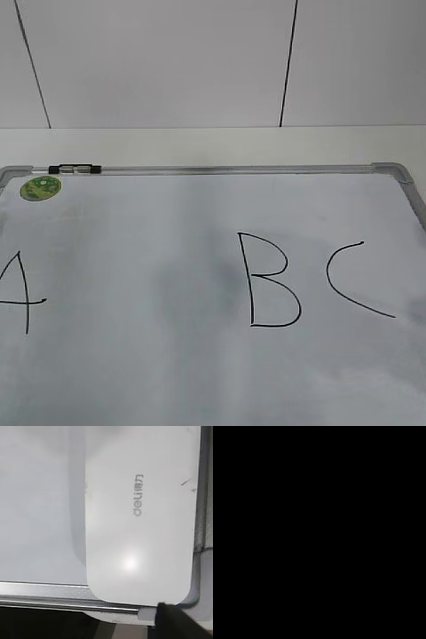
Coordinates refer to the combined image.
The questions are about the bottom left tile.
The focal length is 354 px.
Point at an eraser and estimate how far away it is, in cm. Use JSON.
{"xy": [143, 524], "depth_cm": 19.8}
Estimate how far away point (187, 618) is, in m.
0.105
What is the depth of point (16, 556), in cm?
25.8
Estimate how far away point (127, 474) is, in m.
0.195
